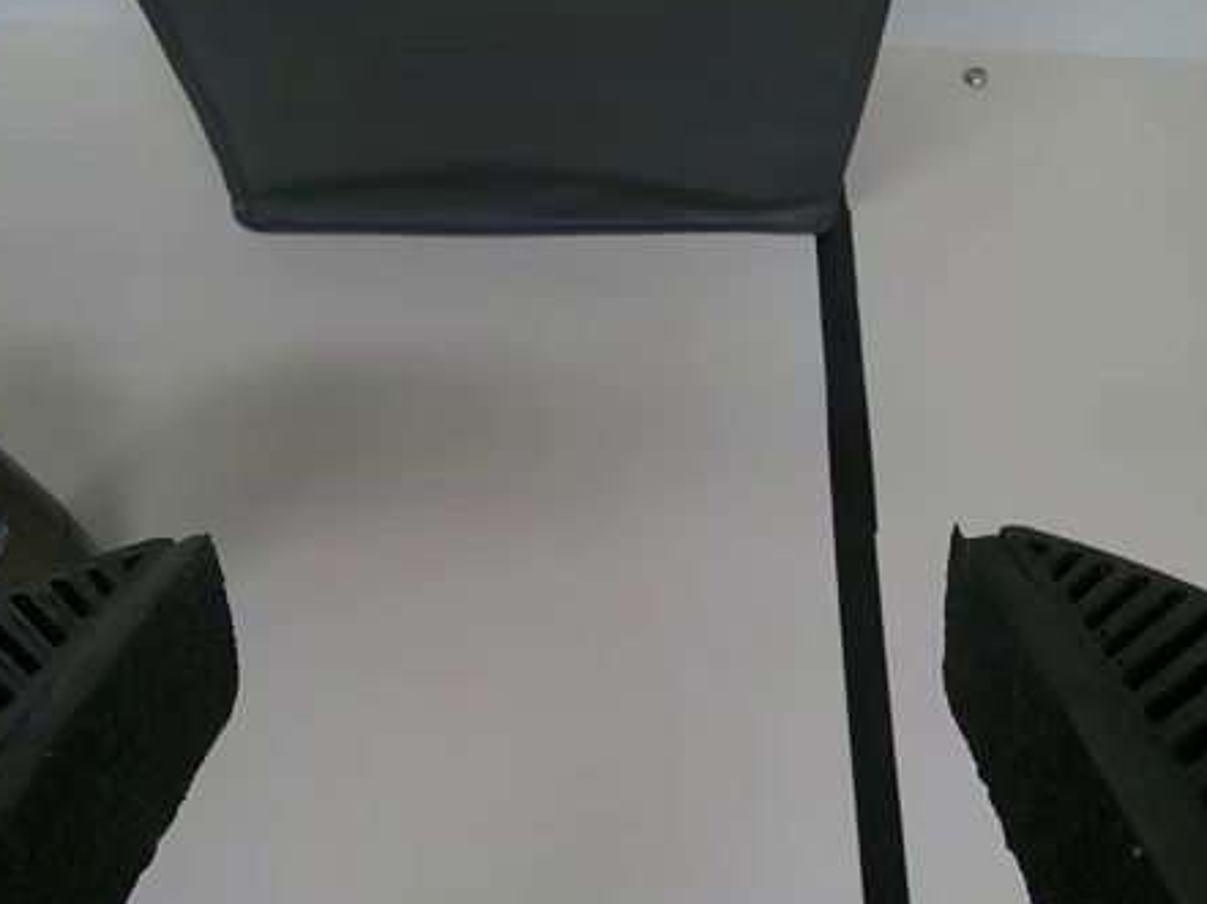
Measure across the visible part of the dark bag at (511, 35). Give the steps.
Physical size: about 28.8 cm
Opposite edges: (159, 35), (877, 35)
Size in pixels = 877 - 159 = 718 px
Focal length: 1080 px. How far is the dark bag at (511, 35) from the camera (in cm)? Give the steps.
Distance from the camera = focal length * physical size / size in pixels = 1080 * 28.8 / 718 = 43.3 cm
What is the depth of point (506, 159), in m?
0.485
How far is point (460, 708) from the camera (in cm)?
43.1
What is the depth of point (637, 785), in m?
0.422
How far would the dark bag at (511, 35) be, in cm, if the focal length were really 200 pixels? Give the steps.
Distance from the camera = focal length * physical size / size in pixels = 200 * 28.8 / 718 = 8.0 cm
